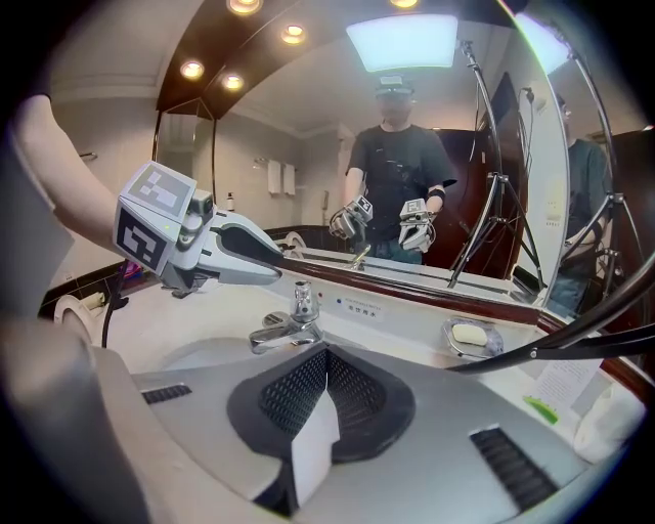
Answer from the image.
From the viewpoint of this shot, is the chrome faucet under 10 centimetres away?
No.
What's the distance between the spot at pixel column 368, row 189 and the spot at pixel column 448, row 162? Answer in a sentence.
A string stretched from the spot at pixel column 368, row 189 to the spot at pixel column 448, row 162 would measure 44.6 centimetres.
Could you work out the distance between the spot at pixel column 409, row 180 and the spot at pixel column 457, row 330? Answer in a sentence.
The direct distance between the spot at pixel column 409, row 180 and the spot at pixel column 457, row 330 works out to 73.8 centimetres.
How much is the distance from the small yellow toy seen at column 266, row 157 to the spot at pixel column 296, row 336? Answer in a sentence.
I don't see the small yellow toy anywhere in the frame.
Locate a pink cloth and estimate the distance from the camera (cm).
I'd need a view that shows the pink cloth, and this one doesn't.
